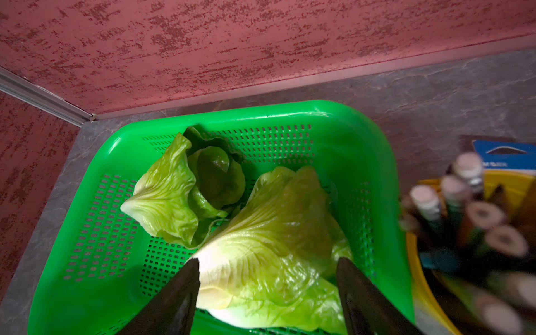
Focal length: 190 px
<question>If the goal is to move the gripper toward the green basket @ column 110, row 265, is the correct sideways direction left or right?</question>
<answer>left</answer>
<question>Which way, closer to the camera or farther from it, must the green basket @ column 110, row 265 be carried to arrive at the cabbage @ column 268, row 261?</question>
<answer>closer</answer>
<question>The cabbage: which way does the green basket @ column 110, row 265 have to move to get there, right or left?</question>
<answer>right</answer>
